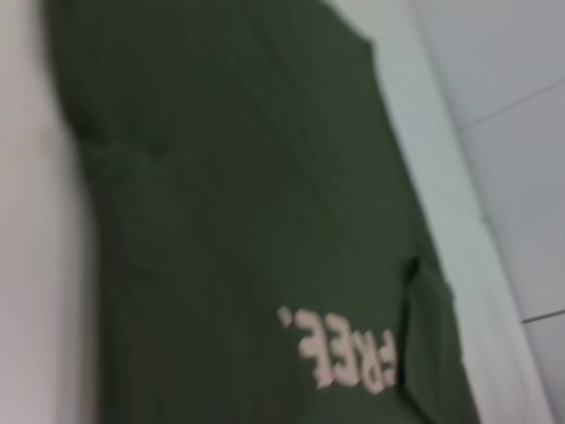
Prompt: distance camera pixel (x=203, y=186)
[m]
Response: 0.363 m.

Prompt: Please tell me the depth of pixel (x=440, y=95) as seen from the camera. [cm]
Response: 108.5 cm.

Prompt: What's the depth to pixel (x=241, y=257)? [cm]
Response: 36.6 cm.

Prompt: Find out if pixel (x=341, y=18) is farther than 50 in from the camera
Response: No.

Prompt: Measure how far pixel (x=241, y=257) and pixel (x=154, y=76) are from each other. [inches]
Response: 5.4 in.

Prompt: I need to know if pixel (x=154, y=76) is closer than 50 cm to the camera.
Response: Yes.

